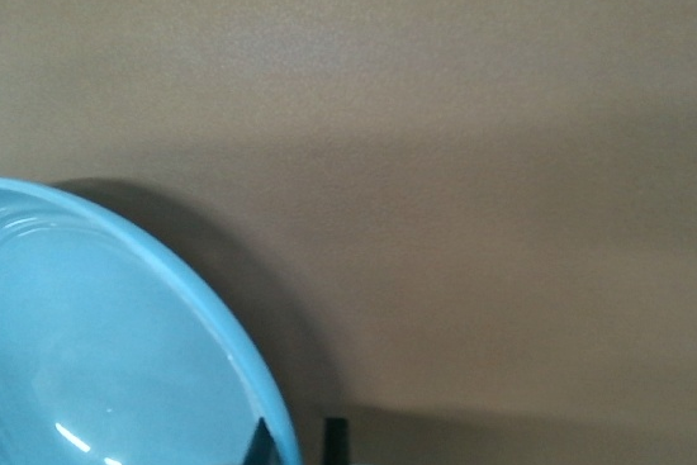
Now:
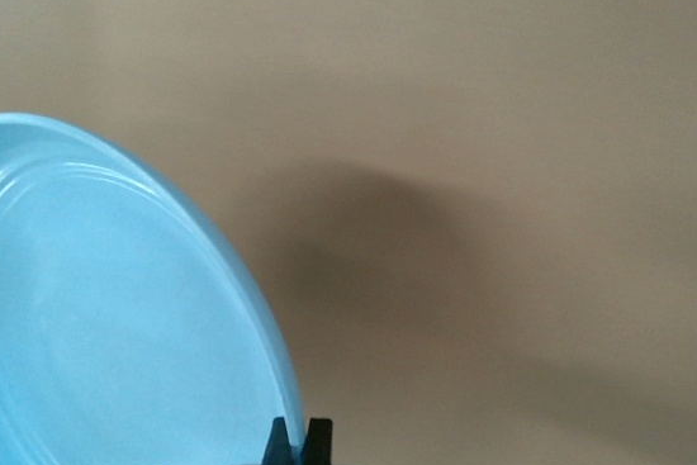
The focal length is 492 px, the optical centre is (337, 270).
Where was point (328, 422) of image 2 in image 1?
on the gripper
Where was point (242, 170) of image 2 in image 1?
out of view
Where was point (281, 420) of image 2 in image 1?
on the gripper
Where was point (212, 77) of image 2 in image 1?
out of view
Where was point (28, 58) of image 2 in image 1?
out of view
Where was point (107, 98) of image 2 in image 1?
out of view
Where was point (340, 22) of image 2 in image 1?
out of view
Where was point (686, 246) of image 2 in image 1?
[118, 160]
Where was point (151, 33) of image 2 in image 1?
out of view
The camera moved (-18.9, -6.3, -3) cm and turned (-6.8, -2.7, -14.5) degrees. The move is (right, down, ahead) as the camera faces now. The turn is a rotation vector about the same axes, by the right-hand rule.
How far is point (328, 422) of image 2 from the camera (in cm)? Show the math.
Same point in image 1: it moves with the camera, so can't triangulate
Estimated depth ≈ 15.4 cm
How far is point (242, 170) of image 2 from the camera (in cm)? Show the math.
Same point in image 1: out of view, so can't triangulate
Estimated depth ≈ 28.6 cm
